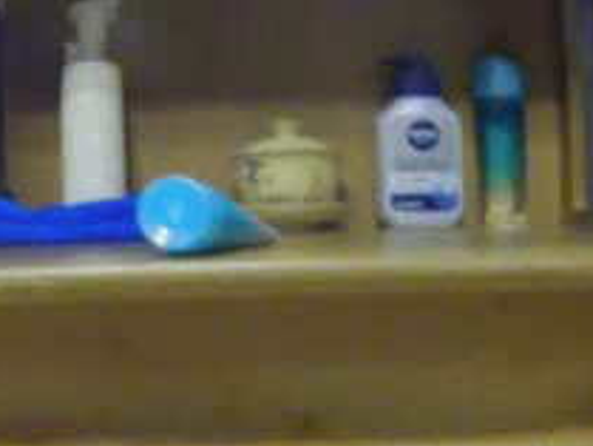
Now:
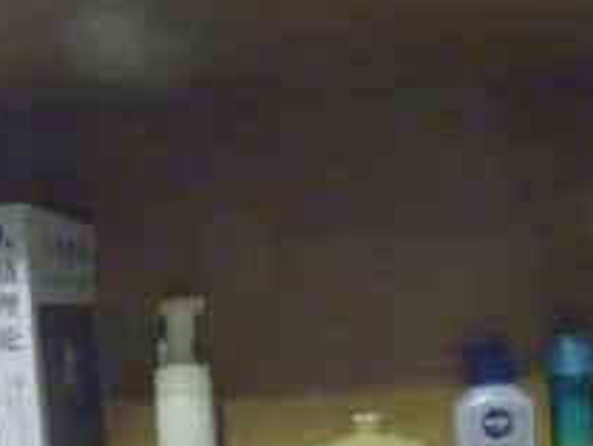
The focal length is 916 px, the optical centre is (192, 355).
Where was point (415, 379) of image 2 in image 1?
[335, 99]
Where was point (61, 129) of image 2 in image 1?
out of view
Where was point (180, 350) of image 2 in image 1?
[90, 49]
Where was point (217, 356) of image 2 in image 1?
[128, 63]
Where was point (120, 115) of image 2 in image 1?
out of view
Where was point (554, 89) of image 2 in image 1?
out of view
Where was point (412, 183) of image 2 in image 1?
out of view
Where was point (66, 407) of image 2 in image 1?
out of view
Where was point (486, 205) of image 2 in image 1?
out of view
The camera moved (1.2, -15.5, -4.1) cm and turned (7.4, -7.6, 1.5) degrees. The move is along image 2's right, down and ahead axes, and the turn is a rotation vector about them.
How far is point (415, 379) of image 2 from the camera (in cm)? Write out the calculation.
In image 1: (335, 99)
Lens distortion: too large to triangulate
Estimated depth ≈ 67.2 cm
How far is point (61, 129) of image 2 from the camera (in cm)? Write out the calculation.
In image 1: out of view, so can't triangulate
Estimated depth ≈ 71.7 cm
